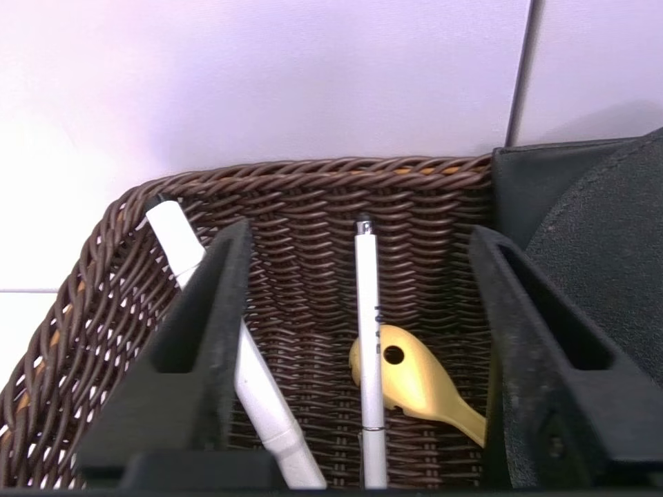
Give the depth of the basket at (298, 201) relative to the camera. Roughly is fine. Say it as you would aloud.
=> two hundred four millimetres
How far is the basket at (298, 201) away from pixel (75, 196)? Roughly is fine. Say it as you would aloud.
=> one hundred thirty-one millimetres
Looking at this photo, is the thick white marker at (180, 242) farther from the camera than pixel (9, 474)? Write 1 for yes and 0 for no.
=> 1
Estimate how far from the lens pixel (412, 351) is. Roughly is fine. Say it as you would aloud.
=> two hundred nineteen millimetres
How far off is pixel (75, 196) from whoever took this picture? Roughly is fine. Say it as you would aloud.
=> two hundred forty-one millimetres
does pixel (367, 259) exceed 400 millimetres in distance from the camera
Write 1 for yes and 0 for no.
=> 0
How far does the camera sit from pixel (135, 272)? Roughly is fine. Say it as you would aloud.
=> one hundred ninety-five millimetres
